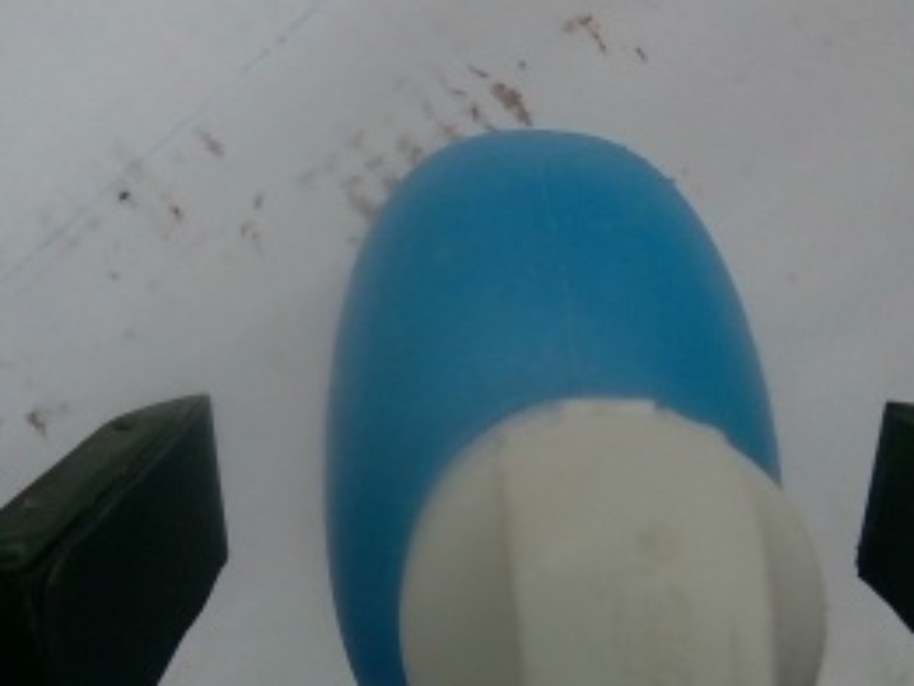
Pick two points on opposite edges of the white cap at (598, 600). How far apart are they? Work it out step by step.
Actual span ≈ 3.0 cm
Edge pixels: (404, 600), (821, 600)
Span in pixels = 821 − 404 = 417 px
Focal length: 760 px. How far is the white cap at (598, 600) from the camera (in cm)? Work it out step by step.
Distance from the camera = focal length × actual span ÷ span in pixels = 760 × 3.0 ÷ 417 = 5.5 cm
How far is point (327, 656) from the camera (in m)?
0.247
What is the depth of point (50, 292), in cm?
23.8
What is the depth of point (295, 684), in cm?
24.7
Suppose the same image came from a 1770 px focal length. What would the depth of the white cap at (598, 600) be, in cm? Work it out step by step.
Distance from the camera = focal length × actual span ÷ span in pixels = 1770 × 3.0 ÷ 417 = 12.7 cm
